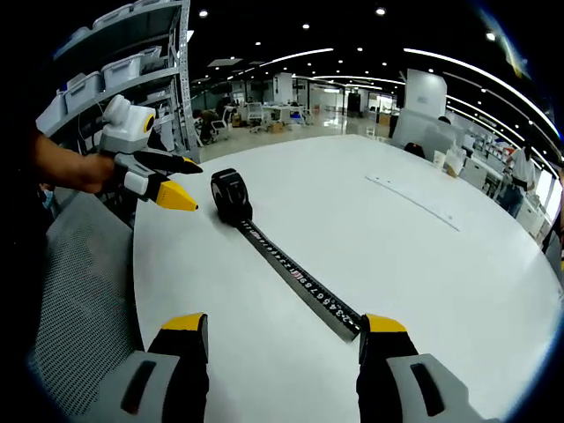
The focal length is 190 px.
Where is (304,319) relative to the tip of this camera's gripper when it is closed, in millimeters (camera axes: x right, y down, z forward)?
(18, 41, 58)

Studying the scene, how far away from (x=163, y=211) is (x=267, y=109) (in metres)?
4.62

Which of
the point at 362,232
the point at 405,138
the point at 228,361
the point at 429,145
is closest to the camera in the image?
the point at 228,361

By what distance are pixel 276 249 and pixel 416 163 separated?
758 mm

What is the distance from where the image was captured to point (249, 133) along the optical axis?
393.8cm

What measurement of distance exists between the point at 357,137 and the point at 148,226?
3.399 ft

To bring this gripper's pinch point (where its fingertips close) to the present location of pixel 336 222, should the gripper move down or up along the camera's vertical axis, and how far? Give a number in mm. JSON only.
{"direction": "up", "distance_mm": 66}

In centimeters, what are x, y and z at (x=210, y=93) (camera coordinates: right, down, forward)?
(-215.8, -382.8, 415.2)

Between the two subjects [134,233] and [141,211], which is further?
[141,211]

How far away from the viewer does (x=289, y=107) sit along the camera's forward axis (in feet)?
12.70

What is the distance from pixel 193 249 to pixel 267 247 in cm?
12.0

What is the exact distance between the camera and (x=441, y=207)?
0.36 metres

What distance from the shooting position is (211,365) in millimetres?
138

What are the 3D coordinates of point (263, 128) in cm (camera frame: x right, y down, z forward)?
(-48.4, -231.7, 403.6)

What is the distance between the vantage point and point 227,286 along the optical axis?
218 millimetres

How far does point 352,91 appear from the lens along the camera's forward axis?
14.006ft

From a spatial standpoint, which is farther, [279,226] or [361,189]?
[361,189]

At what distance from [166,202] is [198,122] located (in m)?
4.19

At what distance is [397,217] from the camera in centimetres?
32.6

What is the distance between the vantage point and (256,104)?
3.94 meters

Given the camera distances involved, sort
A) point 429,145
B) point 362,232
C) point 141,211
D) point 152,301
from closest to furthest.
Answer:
point 152,301
point 362,232
point 141,211
point 429,145

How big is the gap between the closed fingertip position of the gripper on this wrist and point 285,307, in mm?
77

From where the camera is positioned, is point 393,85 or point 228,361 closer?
point 228,361

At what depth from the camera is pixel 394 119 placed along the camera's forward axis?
3.83 m

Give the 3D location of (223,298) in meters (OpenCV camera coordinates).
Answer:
(-0.073, 0.088, 0.204)

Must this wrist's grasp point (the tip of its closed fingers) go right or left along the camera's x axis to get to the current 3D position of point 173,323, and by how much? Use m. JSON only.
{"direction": "left", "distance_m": 0.065}

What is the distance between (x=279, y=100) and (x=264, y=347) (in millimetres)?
5911
